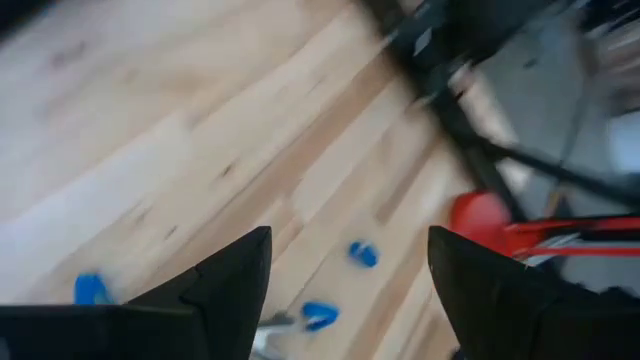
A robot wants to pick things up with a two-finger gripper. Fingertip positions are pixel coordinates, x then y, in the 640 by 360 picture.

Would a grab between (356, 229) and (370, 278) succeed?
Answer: Yes

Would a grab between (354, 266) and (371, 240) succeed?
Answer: Yes

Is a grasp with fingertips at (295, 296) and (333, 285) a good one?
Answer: No

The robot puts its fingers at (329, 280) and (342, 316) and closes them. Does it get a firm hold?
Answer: No

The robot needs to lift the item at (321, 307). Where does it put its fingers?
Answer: [[298, 319], [335, 305]]

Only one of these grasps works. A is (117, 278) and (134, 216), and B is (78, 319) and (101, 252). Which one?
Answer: B

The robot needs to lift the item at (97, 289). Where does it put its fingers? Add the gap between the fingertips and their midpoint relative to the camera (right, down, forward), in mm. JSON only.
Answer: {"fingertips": [[86, 312], [103, 259]], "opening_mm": 39, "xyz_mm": [-174, 79, 246]}

